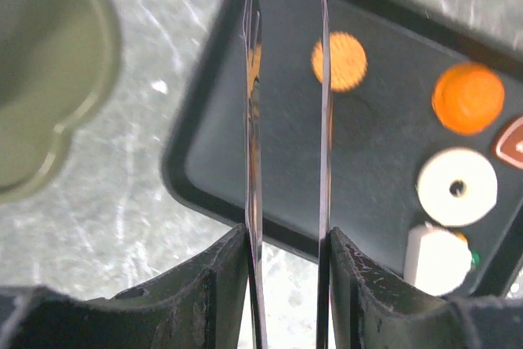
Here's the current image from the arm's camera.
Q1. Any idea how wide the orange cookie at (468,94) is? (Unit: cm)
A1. 6 centimetres

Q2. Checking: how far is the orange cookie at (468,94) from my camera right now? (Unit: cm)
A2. 29 centimetres

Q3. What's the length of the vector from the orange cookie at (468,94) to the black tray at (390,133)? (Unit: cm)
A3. 7 centimetres

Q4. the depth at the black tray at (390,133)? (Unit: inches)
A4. 13 inches

